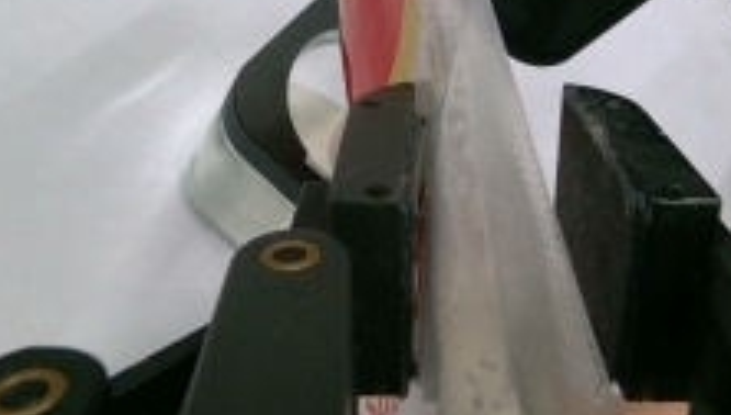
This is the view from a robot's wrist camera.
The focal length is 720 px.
Operator: Work out how far pixel <278, 298> is from the camera's viewpoint.
[A] 4 cm
[B] 7 cm
[C] 2 cm
[D] 3 cm
Robot: [B] 7 cm
Operator: whats closer to the camera the pouch at <479, 149> or pixel <90, 298>
[A] pixel <90, 298>
[B] the pouch at <479, 149>
Robot: [B] the pouch at <479, 149>
Operator: What is the depth value of pixel <406, 265>?
[A] 8 cm
[B] 4 cm
[C] 2 cm
Robot: [A] 8 cm
